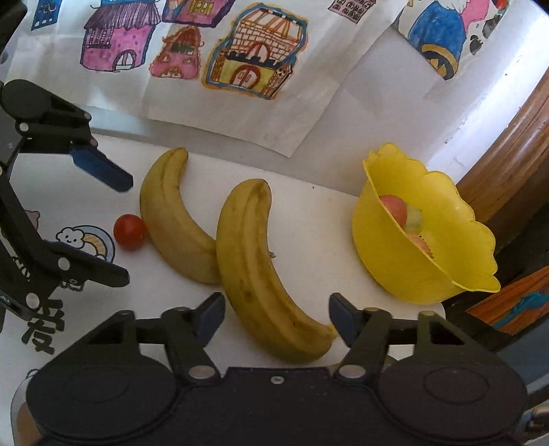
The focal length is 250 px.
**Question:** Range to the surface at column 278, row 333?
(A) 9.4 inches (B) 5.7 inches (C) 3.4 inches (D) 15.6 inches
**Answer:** B

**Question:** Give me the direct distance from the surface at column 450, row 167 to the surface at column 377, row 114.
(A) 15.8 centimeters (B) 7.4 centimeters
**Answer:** A

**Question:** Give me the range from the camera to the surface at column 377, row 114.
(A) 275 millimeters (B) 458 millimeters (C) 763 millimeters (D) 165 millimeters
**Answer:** A

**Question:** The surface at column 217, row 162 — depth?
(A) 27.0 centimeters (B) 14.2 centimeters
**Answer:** A

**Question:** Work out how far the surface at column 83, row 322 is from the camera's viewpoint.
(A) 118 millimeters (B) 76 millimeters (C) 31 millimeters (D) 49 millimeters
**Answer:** A

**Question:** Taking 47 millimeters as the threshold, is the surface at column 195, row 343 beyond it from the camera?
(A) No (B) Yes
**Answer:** B

